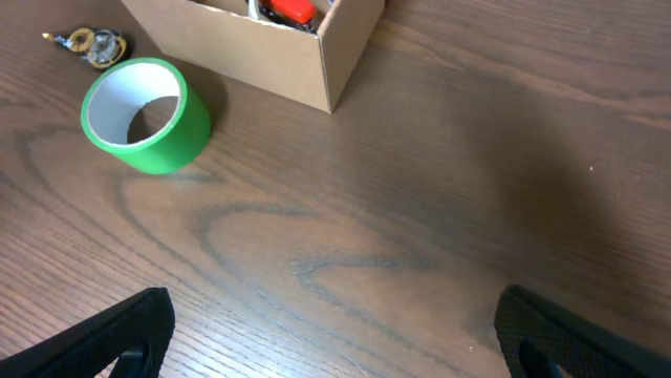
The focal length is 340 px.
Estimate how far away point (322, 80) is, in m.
0.264
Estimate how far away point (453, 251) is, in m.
0.269
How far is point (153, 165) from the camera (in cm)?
28.9
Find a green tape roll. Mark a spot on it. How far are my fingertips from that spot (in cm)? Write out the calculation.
Where the fingertips would meet: pixel (331, 312), depth ≈ 9.5 cm
Green tape roll: pixel (145, 79), depth ≈ 30.4 cm
Forward = object depth - fingertip depth = 30.4 - 9.5 = 20.9 cm
Right of the fingertips ≈ -16.8 cm
Down from the fingertips ≈ -13.2 cm
Straight-line distance = sqrt(forward^2 + right^2 + down^2) = sqrt(20.9^2 + (-16.8)^2 + (-13.2)^2) = 29.9 cm
